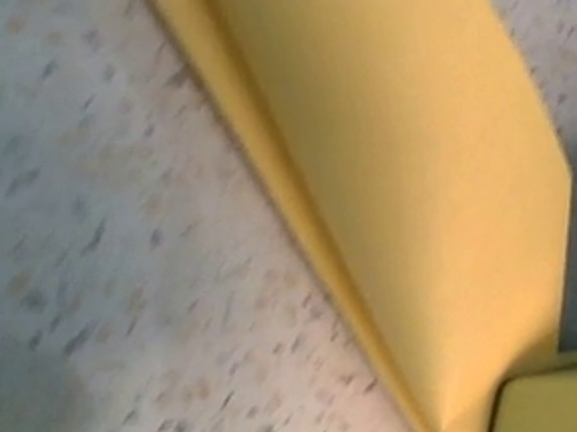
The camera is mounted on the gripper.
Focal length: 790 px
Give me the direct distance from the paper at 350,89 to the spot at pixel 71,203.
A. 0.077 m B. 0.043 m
B.
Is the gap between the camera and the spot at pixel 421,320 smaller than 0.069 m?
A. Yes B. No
B.
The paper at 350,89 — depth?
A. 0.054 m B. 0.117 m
B.
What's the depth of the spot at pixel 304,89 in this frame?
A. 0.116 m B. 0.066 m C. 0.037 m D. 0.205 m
A.
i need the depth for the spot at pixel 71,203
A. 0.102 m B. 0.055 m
A.
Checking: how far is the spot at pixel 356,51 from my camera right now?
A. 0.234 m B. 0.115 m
B.
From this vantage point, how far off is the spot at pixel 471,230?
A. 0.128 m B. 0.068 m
A.
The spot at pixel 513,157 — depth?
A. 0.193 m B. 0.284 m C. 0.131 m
C.
